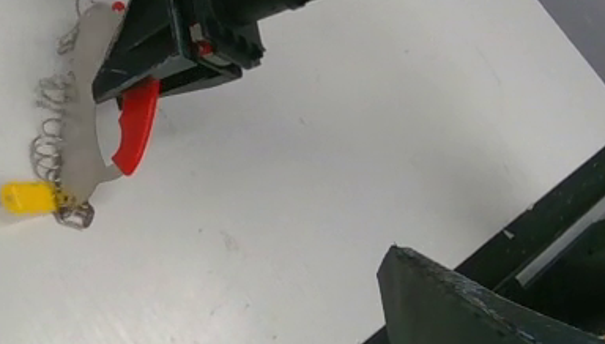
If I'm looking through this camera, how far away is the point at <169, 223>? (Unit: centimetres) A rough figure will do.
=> It's about 48 centimetres away.
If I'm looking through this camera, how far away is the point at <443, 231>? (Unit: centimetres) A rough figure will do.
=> It's about 61 centimetres away.
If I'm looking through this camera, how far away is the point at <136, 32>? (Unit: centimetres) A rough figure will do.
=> It's about 41 centimetres away.
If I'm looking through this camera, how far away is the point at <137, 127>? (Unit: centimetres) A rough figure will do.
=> It's about 44 centimetres away.
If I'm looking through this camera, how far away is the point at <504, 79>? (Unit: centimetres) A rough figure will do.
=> It's about 73 centimetres away.
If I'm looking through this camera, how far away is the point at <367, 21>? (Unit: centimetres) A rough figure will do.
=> It's about 67 centimetres away.
